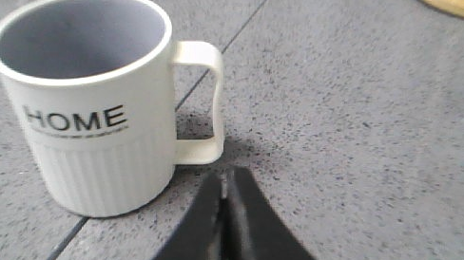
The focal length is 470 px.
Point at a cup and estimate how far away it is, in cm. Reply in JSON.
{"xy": [84, 59], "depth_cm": 26.1}
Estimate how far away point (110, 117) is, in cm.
20.4
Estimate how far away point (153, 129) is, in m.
0.23
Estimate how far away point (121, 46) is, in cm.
25.9
